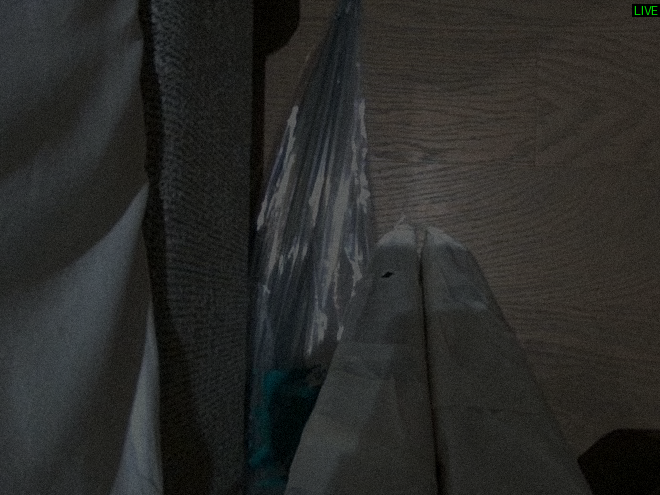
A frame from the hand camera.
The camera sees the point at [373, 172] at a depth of 598 millimetres.
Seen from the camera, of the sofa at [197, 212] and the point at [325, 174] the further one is the point at [325, 174].
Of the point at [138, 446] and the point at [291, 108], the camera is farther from the point at [291, 108].
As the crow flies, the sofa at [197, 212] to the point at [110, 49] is 117 millimetres.
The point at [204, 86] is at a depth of 351 millimetres.
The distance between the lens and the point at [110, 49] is 235 millimetres.
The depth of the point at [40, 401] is 190 millimetres.
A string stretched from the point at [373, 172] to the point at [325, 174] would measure 54 millimetres.
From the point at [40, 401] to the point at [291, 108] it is 455 millimetres.
